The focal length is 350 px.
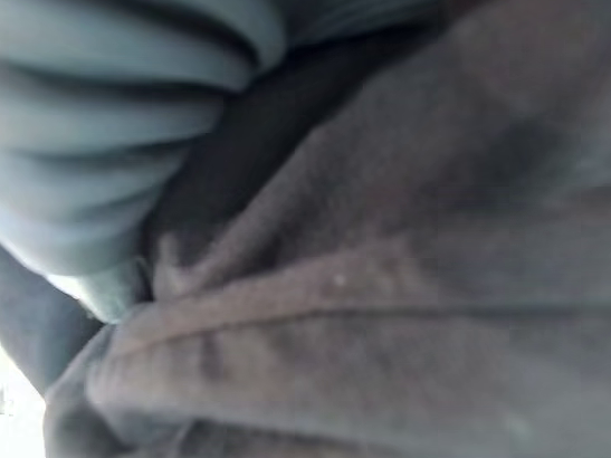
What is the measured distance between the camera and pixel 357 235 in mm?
71

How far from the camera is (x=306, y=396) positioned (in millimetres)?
60

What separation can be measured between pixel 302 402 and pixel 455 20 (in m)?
0.070

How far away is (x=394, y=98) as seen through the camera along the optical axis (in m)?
0.064

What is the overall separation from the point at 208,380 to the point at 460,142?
6.0 centimetres

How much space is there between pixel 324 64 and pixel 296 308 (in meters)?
0.046

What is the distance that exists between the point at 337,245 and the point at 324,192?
11 millimetres

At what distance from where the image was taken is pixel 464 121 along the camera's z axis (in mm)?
64

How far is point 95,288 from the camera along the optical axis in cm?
7.9

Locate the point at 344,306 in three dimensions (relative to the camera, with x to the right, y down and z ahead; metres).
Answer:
(0.008, 0.015, 0.068)

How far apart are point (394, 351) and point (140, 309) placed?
0.184 ft

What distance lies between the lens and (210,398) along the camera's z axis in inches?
2.33

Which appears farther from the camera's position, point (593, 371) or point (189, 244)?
point (189, 244)

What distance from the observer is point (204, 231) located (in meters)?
0.075

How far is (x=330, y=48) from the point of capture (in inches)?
2.59

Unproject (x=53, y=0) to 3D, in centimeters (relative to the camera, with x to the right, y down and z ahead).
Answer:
(-2.8, -2.5, 3.9)

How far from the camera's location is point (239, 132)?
0.220 feet

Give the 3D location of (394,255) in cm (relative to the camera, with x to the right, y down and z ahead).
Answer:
(1.6, 0.5, 6.4)

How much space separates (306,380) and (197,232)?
37 mm
